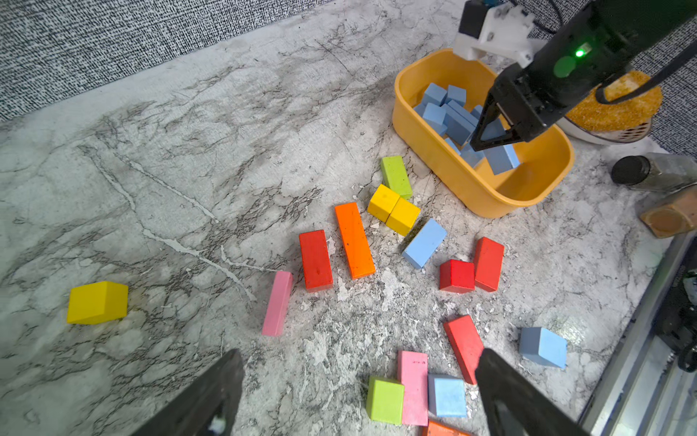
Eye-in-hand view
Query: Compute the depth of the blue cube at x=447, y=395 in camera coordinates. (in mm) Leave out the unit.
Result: 229
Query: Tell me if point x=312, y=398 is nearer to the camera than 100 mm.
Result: no
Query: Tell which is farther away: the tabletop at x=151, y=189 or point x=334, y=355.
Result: tabletop at x=151, y=189
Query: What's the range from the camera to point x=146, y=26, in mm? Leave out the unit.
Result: 357
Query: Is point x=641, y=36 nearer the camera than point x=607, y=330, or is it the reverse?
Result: point x=641, y=36
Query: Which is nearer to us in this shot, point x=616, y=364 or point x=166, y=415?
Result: point x=166, y=415
